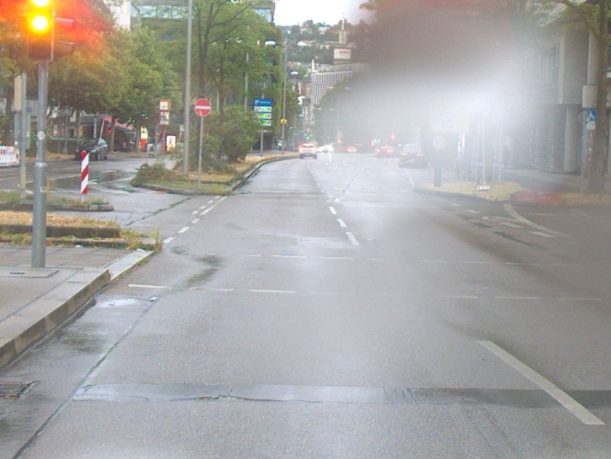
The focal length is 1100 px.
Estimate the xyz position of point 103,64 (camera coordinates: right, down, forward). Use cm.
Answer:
(-1472, -1141, 7957)

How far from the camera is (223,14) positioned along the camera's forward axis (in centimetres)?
5052

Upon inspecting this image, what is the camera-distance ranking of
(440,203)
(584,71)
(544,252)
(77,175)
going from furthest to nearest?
(584,71), (440,203), (77,175), (544,252)

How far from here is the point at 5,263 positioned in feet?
45.6

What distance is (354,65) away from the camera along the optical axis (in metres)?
41.8

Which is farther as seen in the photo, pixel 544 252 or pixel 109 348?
pixel 544 252

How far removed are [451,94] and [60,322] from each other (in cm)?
3317

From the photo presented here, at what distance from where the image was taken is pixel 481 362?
27.8ft

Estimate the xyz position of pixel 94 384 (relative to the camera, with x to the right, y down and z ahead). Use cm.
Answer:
(-143, 100, 757)

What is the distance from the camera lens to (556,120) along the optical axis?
240 ft

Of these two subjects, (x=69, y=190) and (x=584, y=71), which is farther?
(x=584, y=71)

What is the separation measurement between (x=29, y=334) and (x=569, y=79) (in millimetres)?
60532

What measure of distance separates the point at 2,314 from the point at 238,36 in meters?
43.7

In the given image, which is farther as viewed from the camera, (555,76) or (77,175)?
(555,76)

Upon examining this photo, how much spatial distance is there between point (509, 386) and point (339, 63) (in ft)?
114

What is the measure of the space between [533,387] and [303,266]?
777 centimetres

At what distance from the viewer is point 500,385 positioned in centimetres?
770

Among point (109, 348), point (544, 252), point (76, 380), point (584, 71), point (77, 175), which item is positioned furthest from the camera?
point (584, 71)

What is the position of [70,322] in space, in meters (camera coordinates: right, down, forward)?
(-2.16, 0.81, 10.22)

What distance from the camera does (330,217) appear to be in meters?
26.6

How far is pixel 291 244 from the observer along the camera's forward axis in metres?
18.8

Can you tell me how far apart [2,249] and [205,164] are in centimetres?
3227

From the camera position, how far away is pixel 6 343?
807 cm
